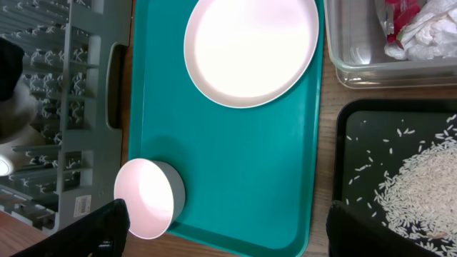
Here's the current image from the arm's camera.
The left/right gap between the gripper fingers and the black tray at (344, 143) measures 13.8 centimeters right.
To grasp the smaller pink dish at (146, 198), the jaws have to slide left.
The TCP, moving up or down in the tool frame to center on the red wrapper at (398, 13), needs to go 7.9 centimeters up.
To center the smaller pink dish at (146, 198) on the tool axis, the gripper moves 13.5 centimeters left and 19.9 centimeters down.
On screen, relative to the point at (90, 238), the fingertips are higher.
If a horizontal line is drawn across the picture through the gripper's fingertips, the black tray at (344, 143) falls above it.
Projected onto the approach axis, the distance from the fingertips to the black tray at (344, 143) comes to 16.8 centimeters.
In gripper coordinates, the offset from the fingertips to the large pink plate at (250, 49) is 3.2 centimeters right, 3.7 centimeters up and 26.1 centimeters forward.
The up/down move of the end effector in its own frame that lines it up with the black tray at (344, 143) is 5.8 centimeters down.
